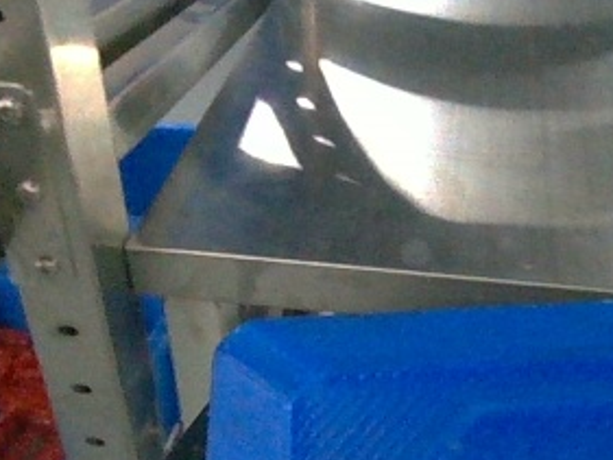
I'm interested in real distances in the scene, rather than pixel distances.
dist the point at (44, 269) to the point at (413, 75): 35.9cm
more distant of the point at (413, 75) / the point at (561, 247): The point at (413, 75)
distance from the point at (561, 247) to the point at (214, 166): 23.8cm
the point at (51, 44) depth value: 42.7cm
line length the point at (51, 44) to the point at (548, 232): 30.4cm
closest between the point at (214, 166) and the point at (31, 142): The point at (31, 142)
